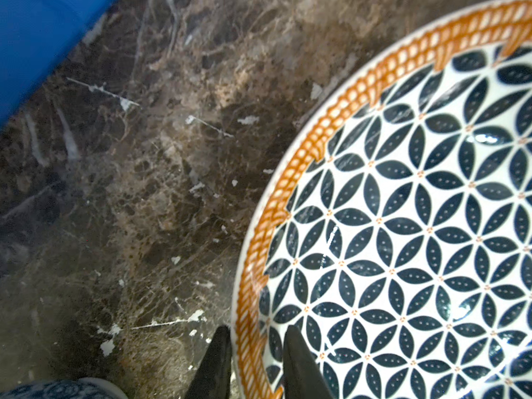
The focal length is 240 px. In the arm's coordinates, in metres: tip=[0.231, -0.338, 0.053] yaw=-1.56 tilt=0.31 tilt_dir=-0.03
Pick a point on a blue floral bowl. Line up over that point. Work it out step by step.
Blue floral bowl: pixel (57, 398)
Spot straight below the gripper: (254, 343)
Gap right in the picture ≈ -0.085 m
Gap up in the picture ≈ -0.030 m
Picture right, in the arm's axes = (cos(yaw), sin(yaw)) = (cos(-1.56), sin(-1.56)) = (0.011, -1.000)
Picture up, in the arm's axes = (-sin(yaw), cos(yaw)) = (1.000, 0.011)
Move = gap right * picture right + gap up * picture up = -0.085 * (0.011, -1.000) + (-0.030) * (1.000, 0.011) = (-0.031, 0.085) m
Target = tip + move = (0.231, -0.338) + (-0.031, 0.085) = (0.200, -0.253) m
Distance to move = sqrt((-0.031)^2 + 0.085^2) = 0.090 m
Lined up already (within 0.02 m)? 0.090 >= 0.02, so no
